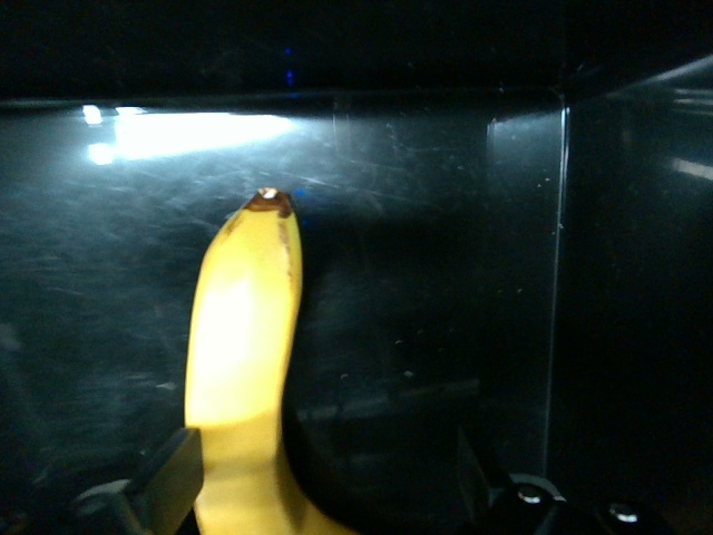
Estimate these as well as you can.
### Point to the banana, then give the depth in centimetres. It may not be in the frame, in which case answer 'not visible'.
x=240, y=380, 14.5cm

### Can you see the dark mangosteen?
No.

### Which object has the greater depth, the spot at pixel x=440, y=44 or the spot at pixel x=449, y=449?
The spot at pixel x=449, y=449.

